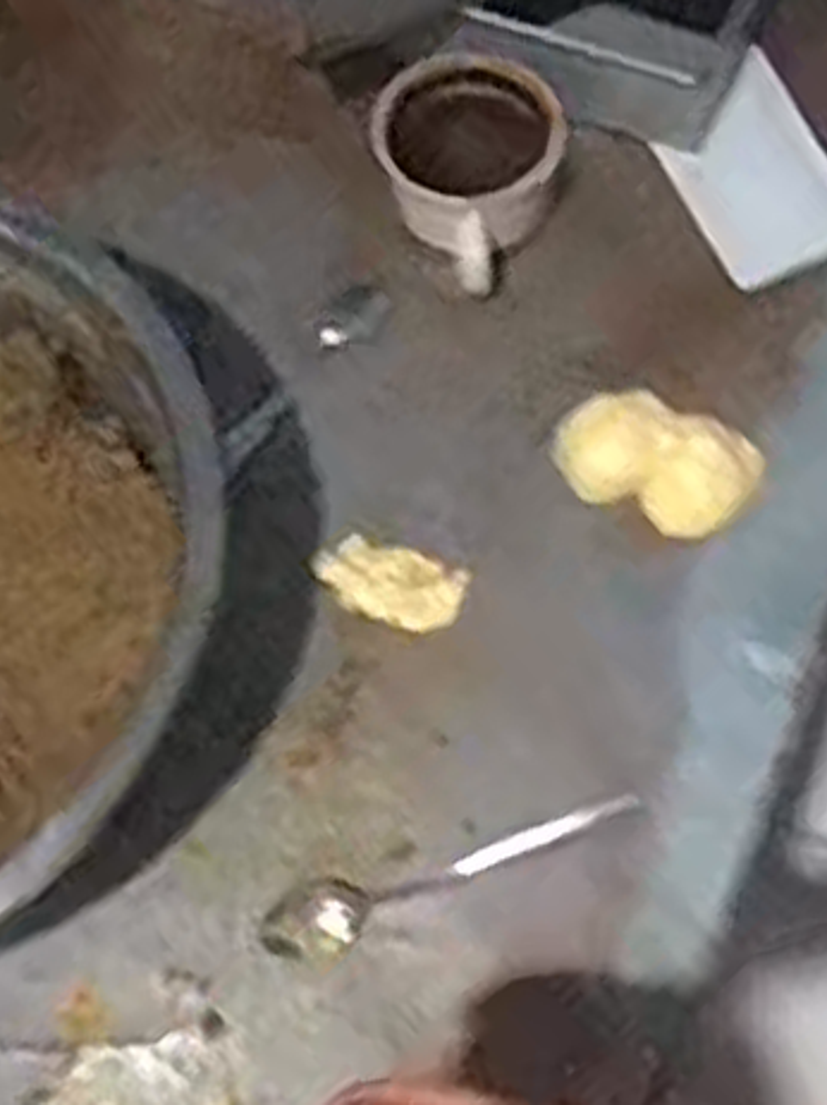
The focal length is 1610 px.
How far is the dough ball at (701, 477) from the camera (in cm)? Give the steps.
Edge pixels: (730, 427), (666, 537)
Physical size ~ 5.9 cm
Size in the image = sqrt((730 - 666)**2 + (537 - 427)**2) = 127 px
Depth = focal length * physical size / size in the image = 1610 * 5.9 / 127 = 74.8 cm
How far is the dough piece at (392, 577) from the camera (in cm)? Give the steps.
Edge pixels: (314, 557), (462, 609)
Physical size ~ 7.2 cm
Size in the image = sqrt((462 - 314)**2 + (609 - 557)**2) = 157 px
Depth = focal length * physical size / size in the image = 1610 * 7.2 / 157 = 73.8 cm
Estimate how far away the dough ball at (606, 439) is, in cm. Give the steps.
Edge pixels: (551, 442), (661, 442)
Physical size ~ 5.1 cm
Size in the image = 661 - 551 = 110 px
Depth = focal length * physical size / size in the image = 1610 * 5.1 / 110 = 74.6 cm
